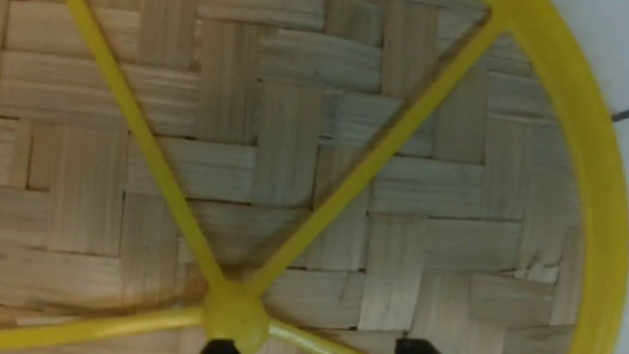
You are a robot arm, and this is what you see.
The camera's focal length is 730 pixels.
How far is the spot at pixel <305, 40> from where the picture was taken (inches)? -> 7 inches, roughly.
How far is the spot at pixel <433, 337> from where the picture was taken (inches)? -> 7 inches, roughly.
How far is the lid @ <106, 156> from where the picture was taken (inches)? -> 7 inches, roughly.
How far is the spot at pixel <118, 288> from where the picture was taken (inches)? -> 7 inches, roughly.
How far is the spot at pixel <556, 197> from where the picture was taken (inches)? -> 7 inches, roughly.
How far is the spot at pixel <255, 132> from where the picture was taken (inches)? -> 7 inches, roughly.
